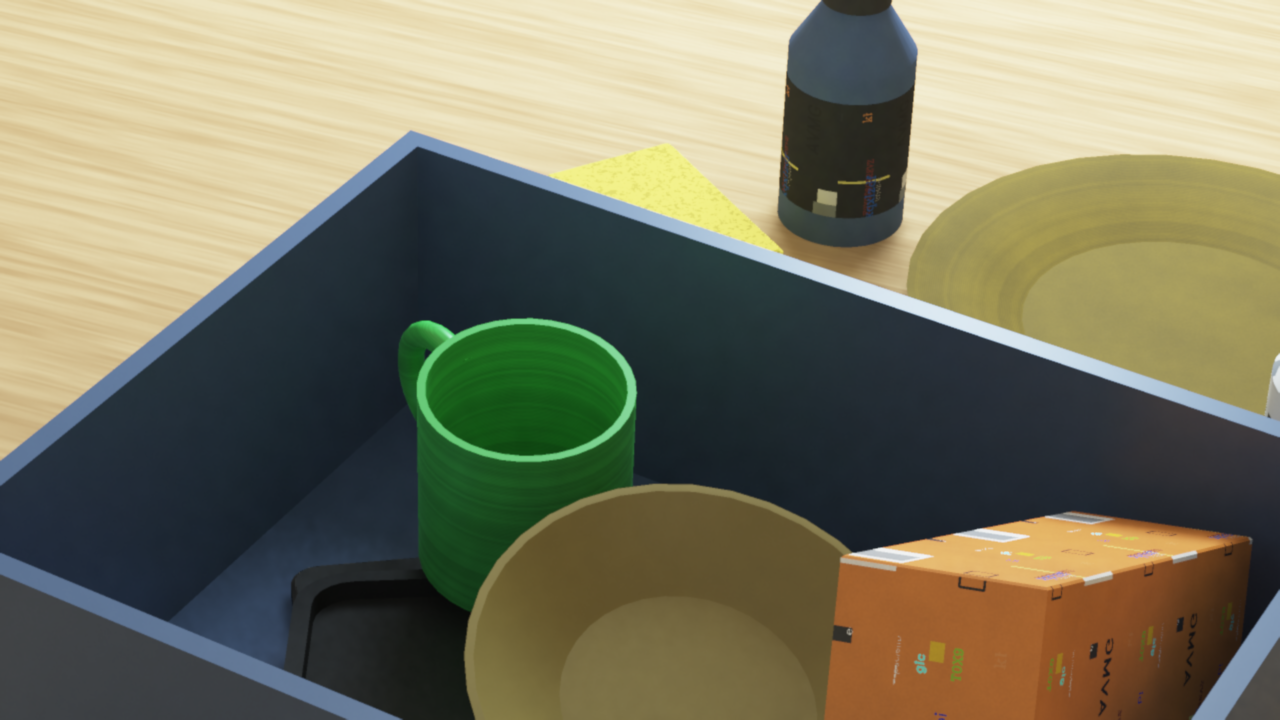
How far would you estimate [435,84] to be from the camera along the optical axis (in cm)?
159.7

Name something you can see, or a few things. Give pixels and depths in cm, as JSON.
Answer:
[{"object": "mug", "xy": [509, 413], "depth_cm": 127.3}]

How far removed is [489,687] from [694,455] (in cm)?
23.5

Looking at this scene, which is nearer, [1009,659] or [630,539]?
[1009,659]

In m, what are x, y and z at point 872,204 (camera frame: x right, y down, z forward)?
(0.100, -0.067, 1.486)

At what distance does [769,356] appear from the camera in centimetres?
128.7

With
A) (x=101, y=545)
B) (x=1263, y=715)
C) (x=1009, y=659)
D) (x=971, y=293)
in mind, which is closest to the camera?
(x=1009, y=659)

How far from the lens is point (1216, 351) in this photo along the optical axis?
1433mm

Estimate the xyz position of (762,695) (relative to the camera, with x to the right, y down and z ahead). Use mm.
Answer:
(41, 112, 1152)

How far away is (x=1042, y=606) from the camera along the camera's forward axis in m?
1.015

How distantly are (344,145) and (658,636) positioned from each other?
45.6 cm

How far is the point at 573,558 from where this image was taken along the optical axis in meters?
1.161

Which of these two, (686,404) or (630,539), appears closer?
(630,539)

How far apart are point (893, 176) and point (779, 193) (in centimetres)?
5.4

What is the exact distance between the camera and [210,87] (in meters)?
1.588

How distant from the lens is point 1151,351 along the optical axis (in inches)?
56.34

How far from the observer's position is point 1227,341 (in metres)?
1.439

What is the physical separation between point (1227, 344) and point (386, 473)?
0.359 metres
